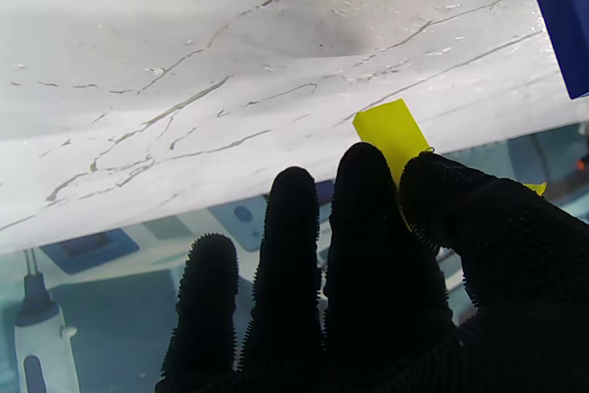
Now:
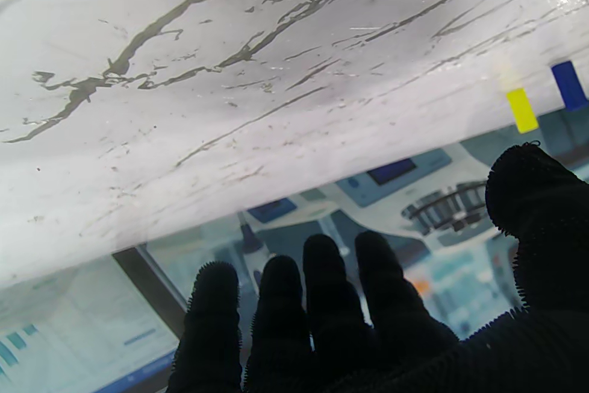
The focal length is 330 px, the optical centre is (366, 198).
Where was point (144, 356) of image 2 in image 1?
out of view
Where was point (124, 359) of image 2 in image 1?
out of view
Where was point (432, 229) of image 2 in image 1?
hidden
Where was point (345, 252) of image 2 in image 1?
hidden
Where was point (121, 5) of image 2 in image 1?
out of view
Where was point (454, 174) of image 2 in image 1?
hidden
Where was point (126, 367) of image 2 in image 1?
out of view
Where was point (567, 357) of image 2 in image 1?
on the gripper
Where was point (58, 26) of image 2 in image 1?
out of view
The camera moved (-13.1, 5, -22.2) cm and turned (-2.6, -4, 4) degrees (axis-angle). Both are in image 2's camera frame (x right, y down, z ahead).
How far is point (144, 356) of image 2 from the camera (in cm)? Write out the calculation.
Same point in image 1: out of view, so can't triangulate
Estimated depth ~ 53.4 cm
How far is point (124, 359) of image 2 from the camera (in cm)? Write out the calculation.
Same point in image 1: out of view, so can't triangulate
Estimated depth ~ 52.3 cm
